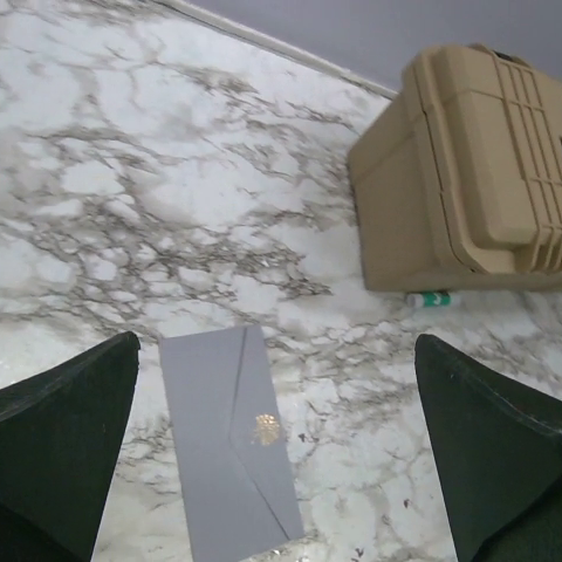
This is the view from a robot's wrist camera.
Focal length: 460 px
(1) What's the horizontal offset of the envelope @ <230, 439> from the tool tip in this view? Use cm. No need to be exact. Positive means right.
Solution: -6
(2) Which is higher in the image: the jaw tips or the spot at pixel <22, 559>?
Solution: the jaw tips
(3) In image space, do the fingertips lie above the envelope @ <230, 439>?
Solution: yes
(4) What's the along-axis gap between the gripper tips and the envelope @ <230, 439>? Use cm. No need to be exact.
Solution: 10
